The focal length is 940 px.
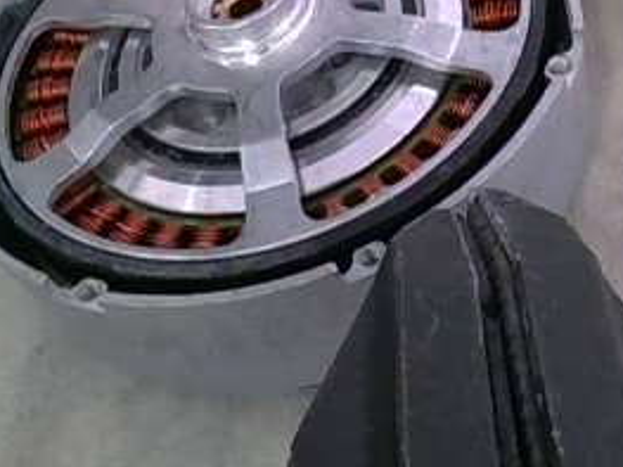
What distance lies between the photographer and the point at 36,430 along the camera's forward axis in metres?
0.143

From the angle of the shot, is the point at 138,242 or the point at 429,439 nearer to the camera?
the point at 429,439

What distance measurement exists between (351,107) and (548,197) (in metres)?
0.029

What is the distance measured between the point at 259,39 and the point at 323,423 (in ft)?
0.243

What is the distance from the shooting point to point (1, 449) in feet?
0.468

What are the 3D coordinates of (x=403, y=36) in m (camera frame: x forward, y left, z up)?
(0.128, -0.013, 0.027)

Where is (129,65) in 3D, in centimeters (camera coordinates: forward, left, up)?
(14.0, 2.7, 2.5)

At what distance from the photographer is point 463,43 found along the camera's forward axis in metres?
0.126

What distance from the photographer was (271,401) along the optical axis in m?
0.134

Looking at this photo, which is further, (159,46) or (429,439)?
(159,46)

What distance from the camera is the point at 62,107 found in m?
0.142

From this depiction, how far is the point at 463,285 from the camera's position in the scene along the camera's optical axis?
7.6 cm

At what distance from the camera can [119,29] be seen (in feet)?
0.476

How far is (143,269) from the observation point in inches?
4.71

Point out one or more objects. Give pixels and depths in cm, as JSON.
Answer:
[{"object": "spoked rotor", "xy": [254, 20], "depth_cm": 13.0}]

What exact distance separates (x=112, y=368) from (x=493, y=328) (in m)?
0.086

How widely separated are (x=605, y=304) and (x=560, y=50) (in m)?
0.062
